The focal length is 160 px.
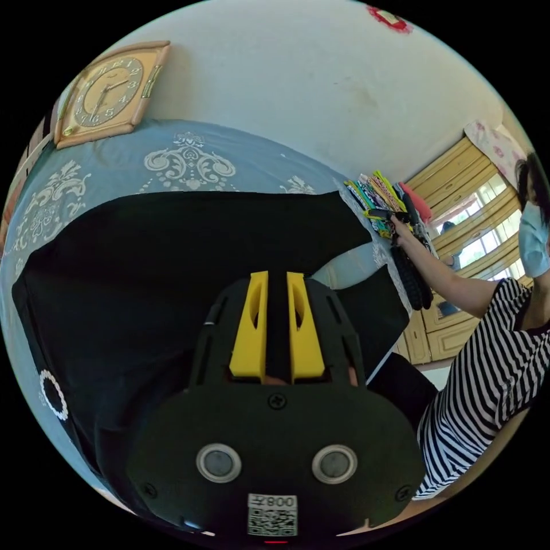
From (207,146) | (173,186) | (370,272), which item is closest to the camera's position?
(173,186)

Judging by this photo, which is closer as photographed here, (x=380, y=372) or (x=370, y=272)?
(x=380, y=372)

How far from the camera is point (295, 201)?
50.9cm

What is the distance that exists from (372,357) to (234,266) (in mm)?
457

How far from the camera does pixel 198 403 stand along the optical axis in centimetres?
4.5

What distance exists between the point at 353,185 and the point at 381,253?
1.720 ft

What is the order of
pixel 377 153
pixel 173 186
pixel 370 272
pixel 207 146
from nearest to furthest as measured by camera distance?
1. pixel 173 186
2. pixel 207 146
3. pixel 370 272
4. pixel 377 153

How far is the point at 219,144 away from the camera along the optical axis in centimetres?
44.1

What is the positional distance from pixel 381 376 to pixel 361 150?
52.55 inches

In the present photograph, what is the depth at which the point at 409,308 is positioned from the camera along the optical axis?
2.404ft

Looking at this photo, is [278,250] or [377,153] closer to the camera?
[278,250]

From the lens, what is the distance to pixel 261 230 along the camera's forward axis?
1.230 feet

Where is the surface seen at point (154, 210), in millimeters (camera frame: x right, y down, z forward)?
(-257, -143, 259)

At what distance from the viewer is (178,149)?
1.111 feet

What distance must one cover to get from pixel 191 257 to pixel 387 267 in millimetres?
845

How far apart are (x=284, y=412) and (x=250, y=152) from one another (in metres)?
0.727

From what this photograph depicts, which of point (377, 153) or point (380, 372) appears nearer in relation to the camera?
point (380, 372)

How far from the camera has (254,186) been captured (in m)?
0.434

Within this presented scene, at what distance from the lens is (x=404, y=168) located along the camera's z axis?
1.070 metres

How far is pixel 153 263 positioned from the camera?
0.230 m

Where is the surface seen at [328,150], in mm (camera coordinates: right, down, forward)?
(327, -825, 813)

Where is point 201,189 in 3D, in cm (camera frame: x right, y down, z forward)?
(-18.6, -21.7, 33.2)

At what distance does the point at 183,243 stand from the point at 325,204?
0.571m
